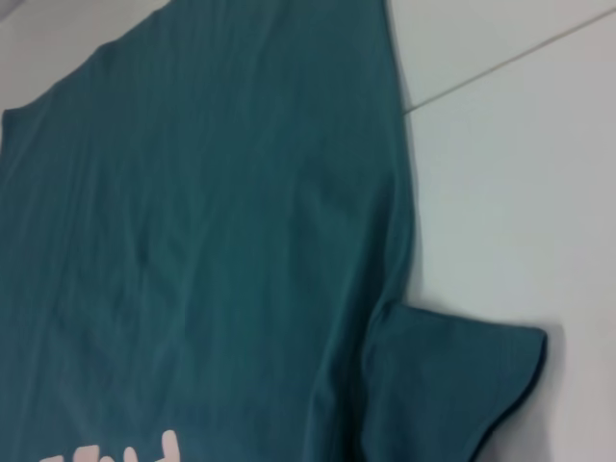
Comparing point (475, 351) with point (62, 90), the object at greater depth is point (62, 90).
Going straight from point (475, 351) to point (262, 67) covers 30.5 cm.
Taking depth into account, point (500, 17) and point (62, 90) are 54.1 cm apart.
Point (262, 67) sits 48.1 cm from the camera.
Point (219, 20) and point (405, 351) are 39.2 cm apart.
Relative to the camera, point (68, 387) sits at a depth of 44.8 cm.
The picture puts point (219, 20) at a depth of 55.5 cm.
